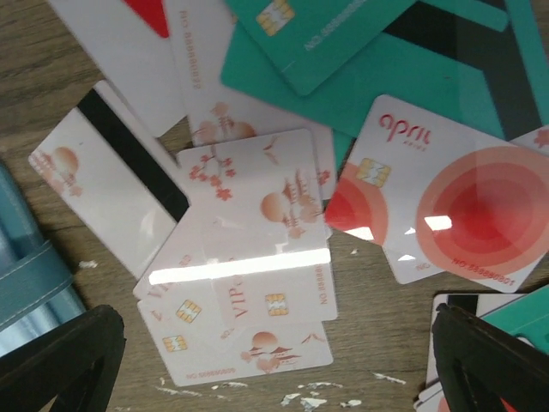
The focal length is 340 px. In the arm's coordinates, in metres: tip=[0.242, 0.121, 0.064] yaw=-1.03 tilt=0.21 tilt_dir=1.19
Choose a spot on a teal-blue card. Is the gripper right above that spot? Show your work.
Teal-blue card: at (467, 62)
Where the gripper would land: (293, 254)
Error right in the image ≈ 0.059 m
Error up in the image ≈ 0.075 m
Image right, in the arm's axes = (cos(yaw), sin(yaw)) = (cos(-1.03), sin(-1.03)) = (0.515, -0.857)
Image up, in the arm's axes = (-sin(yaw), cos(yaw)) = (0.857, 0.515)
Move = error right × image right + error up × image up = 0.059 × (0.515, -0.857) + 0.075 × (0.857, 0.515) = (0.095, -0.012) m
New position = tip + move = (0.242, 0.121) + (0.095, -0.012) = (0.337, 0.109) m
Length of the move = √(0.095² + (-0.012)²) = 0.096 m
Lined up (within 0.02 m)? 0.096 ≥ 0.02, so no
